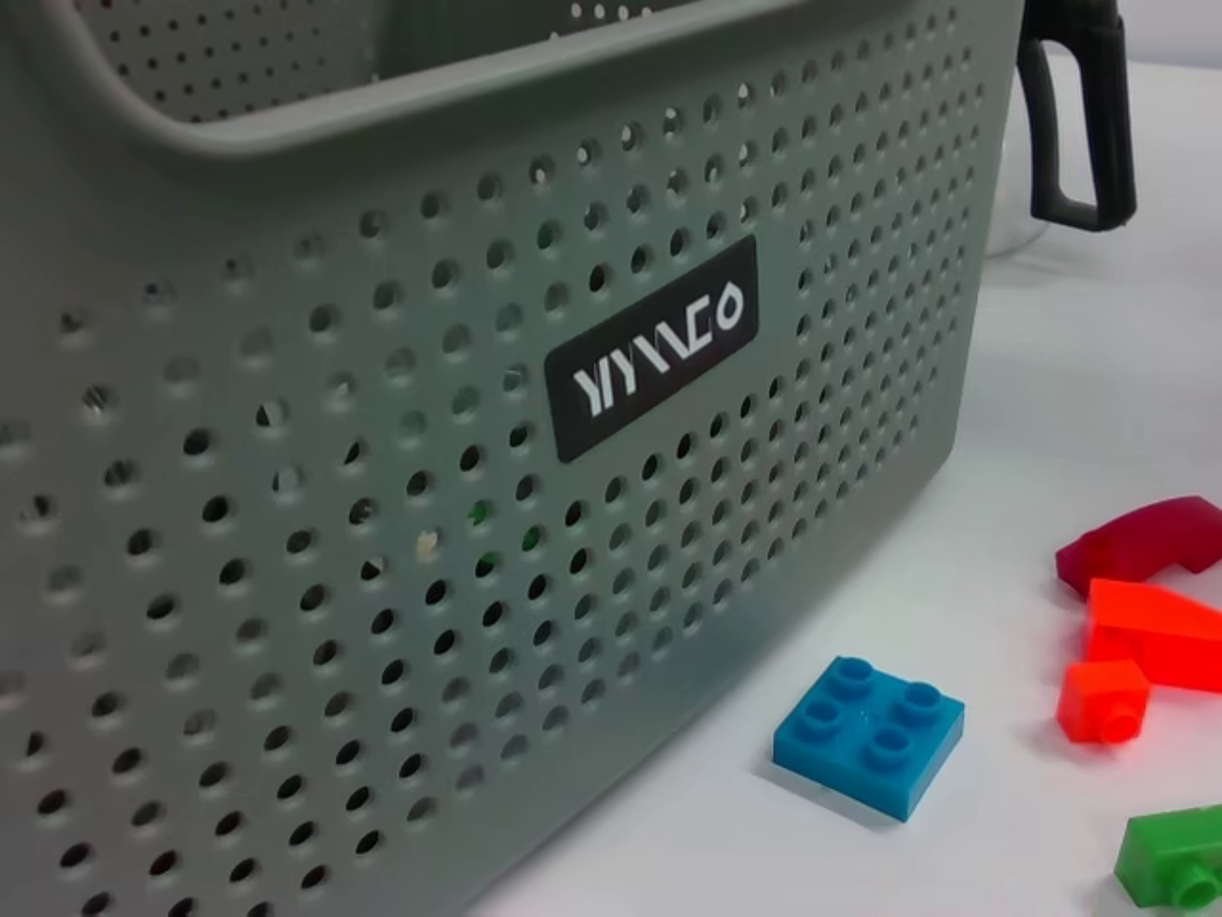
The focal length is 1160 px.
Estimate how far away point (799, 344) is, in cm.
24.6
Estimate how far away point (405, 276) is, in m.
0.16
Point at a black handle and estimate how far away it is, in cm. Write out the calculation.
Pixel: (1093, 39)
Opposite edges: (1030, 118), (1127, 111)
Size in the image = √((1127 - 1030)² + (118 - 111)²) = 97 px
Physical size ≈ 3.7 cm
Distance = focal length · physical size / size in the image = 1160 · 3.7 / 97 = 44.2 cm
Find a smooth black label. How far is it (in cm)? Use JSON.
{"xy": [621, 367], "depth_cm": 20.1}
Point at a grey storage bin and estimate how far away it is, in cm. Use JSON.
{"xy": [346, 621], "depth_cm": 17.6}
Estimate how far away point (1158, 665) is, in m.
0.28
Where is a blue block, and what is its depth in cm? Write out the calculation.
Pixel: (871, 734)
Opposite edges: (800, 701), (939, 763)
Size in the image = √((939 - 800)² + (763 - 701)²) = 152 px
Physical size ≈ 3.2 cm
Distance = focal length · physical size / size in the image = 1160 · 3.2 / 152 = 24.4 cm
